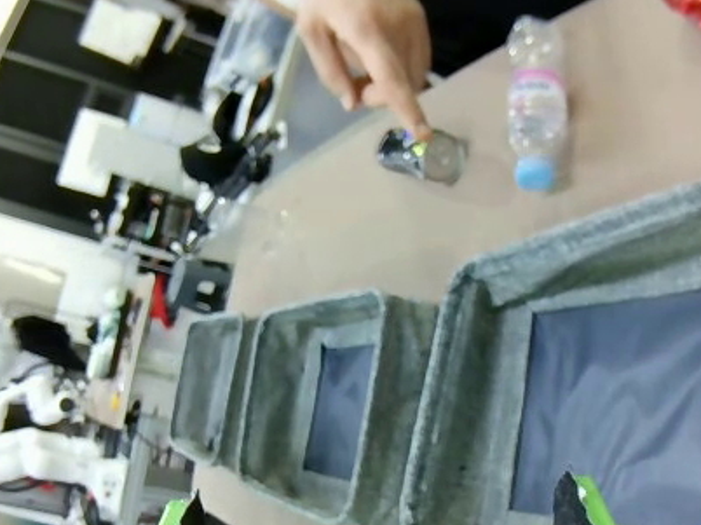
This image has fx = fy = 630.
front-most of the point at [328, 403], the point at [2, 7] = point at [328, 403]
true distance the point at [11, 265] to the point at [7, 42] (metres) = 2.1
Distance (the point at [49, 67], the point at [647, 513]) (metres) = 6.2
depth of the point at [11, 265] (metres) = 5.2
closer one (the point at [649, 511], the point at [7, 42]) = point at [649, 511]
estimated 3D distance, the point at [2, 7] to the point at [649, 511] (metres) = 6.2
camera range to the point at [647, 513] (metres) = 0.3
the point at [49, 67] depth (from camera) (metres) = 5.3
